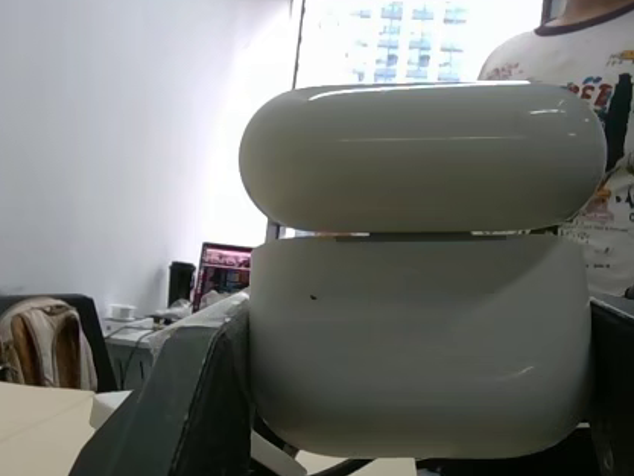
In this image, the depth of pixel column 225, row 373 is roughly 0.081 meters.
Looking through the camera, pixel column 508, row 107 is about 0.078 meters away.
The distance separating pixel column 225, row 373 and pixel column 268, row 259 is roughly 0.019 meters.
